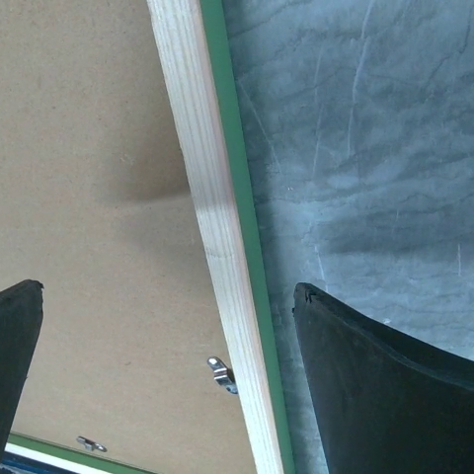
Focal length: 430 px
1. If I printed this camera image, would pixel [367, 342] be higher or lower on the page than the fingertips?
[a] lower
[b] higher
a
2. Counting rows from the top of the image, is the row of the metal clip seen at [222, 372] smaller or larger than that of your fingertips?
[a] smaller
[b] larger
b
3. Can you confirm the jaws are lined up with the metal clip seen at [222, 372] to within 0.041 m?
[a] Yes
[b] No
b
